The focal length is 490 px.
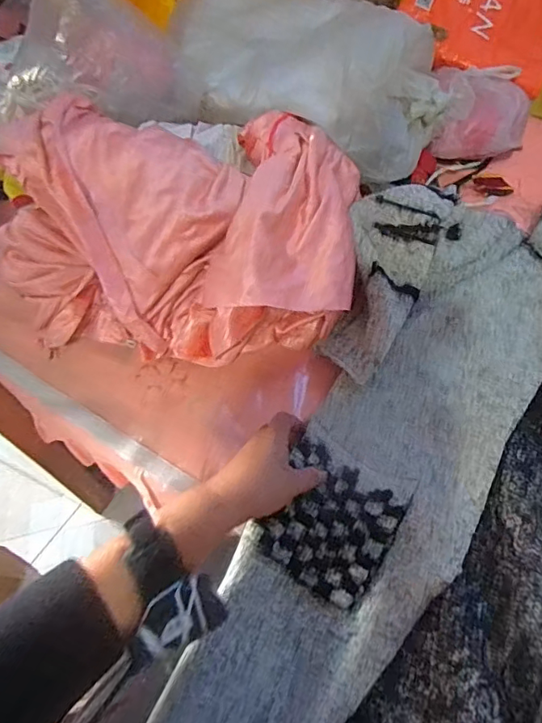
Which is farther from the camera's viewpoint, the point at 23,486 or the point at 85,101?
the point at 23,486

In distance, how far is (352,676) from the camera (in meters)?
0.46

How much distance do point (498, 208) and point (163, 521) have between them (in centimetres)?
62.2

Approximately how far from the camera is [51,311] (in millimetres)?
573

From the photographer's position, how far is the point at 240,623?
19.04 inches

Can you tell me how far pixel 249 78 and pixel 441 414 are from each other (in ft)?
1.68

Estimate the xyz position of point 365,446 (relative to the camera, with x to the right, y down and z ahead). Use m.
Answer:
(0.103, 0.084, 0.535)

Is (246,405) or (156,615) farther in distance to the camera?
(246,405)

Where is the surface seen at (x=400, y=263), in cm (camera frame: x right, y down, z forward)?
(16.1, -12.4, 58.4)

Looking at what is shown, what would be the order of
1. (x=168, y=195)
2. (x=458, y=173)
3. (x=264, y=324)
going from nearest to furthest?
(x=168, y=195) → (x=264, y=324) → (x=458, y=173)

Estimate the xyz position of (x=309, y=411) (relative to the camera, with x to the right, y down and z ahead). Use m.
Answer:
(0.047, 0.050, 0.569)

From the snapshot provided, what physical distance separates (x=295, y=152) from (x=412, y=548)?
0.45 metres

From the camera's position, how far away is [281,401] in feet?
1.91

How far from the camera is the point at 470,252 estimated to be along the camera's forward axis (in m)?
0.61

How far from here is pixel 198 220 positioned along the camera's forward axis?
1.780 feet

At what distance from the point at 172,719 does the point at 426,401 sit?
35.4 cm

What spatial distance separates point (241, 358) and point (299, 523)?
0.19 m

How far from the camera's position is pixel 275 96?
0.62 m

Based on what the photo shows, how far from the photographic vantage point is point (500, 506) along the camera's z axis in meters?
0.48

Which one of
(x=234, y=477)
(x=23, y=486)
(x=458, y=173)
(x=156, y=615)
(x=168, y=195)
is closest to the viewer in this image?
(x=156, y=615)

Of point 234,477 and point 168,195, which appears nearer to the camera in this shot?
point 234,477

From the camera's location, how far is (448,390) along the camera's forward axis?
0.55 metres

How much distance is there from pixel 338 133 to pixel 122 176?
0.28m
